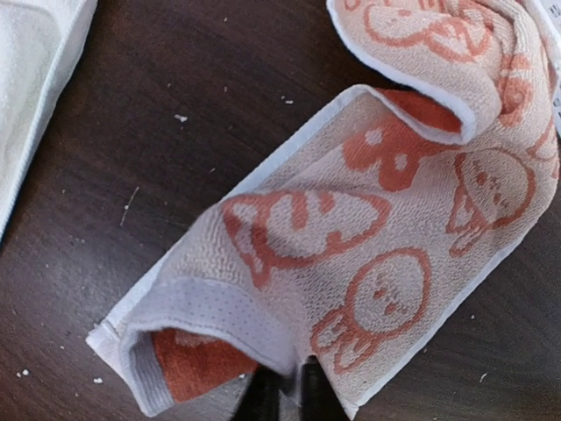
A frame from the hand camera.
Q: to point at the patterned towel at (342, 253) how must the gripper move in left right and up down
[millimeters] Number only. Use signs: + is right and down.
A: 19, -30
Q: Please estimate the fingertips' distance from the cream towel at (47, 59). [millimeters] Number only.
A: 171
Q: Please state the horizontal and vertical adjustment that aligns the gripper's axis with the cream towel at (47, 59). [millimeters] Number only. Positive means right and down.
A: -115, -113
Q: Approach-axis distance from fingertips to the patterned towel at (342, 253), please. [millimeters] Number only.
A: 28
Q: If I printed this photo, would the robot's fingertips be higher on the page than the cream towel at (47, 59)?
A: no
